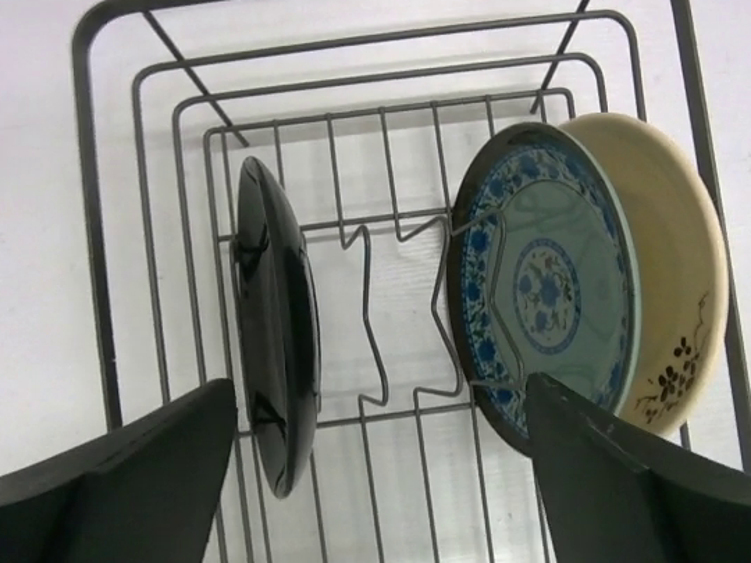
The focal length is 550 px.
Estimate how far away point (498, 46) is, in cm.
33.2
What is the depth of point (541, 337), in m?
0.258
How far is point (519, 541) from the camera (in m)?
0.323
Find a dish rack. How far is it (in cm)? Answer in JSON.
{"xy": [410, 535], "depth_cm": 32.3}
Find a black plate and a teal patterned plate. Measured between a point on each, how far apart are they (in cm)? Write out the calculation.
Black plate: at (277, 292), depth ≈ 19.0 cm
Teal patterned plate: at (543, 284), depth ≈ 25.5 cm
Gap in the image plane ≈ 10.9 cm
Depth gap = 25.5 - 19.0 = 6.5 cm
Total distance = √(gap in the image plane² + depth gap²) = √(10.9² + 6.5²) = 12.7 cm
